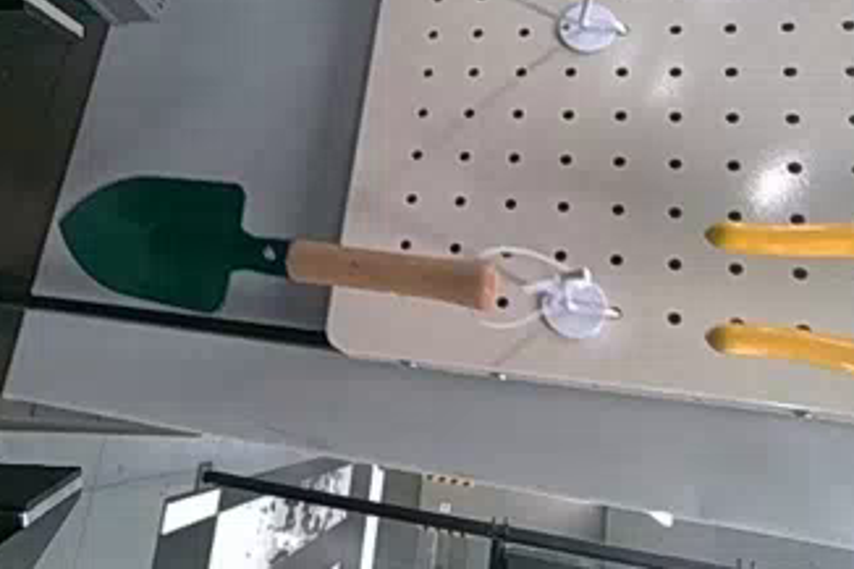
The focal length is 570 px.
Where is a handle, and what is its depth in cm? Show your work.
Location: (454, 281)
Edges: (289, 257), (497, 288)
Size in the image = √((497 − 289)² + (288 − 257)²) = 210 px
True size ≈ 8.8 cm
Distance = focal length × true size ÷ size in the image = 570 × 8.8 ÷ 210 = 23.9 cm
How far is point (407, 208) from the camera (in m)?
0.340
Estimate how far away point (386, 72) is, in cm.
37.1
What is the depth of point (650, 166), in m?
0.315
